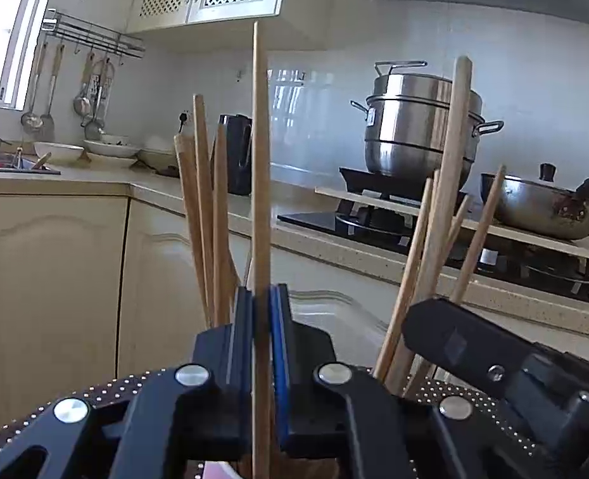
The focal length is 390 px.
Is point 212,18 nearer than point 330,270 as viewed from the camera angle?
No

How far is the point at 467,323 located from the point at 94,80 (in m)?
1.57

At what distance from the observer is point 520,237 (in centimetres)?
65.0

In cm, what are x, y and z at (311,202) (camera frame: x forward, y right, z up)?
(122.6, 5.3, 11.6)

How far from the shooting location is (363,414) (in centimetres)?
7.2

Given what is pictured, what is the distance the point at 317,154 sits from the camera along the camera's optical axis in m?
1.35

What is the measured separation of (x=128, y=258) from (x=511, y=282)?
908 millimetres

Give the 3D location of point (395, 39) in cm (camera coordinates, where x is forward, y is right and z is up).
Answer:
(115.2, 35.2, 65.4)

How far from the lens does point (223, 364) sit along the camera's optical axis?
0.289 feet

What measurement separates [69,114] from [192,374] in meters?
1.51

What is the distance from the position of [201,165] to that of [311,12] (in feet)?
3.96

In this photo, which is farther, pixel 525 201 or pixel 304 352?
pixel 525 201

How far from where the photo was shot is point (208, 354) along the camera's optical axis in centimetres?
9.2

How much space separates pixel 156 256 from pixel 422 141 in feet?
2.23

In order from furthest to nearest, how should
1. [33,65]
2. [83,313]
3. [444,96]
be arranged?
[33,65]
[83,313]
[444,96]

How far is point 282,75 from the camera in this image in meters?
1.38

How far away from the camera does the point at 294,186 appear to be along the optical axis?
53.90 inches

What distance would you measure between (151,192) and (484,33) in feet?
3.61

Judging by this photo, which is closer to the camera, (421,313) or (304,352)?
(304,352)

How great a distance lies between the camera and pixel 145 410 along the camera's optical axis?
6.8cm

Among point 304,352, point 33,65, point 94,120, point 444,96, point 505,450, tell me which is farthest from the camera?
point 94,120

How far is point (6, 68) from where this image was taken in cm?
102.8

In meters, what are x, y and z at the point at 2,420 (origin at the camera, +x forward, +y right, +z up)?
(0.719, -0.727, -0.496)
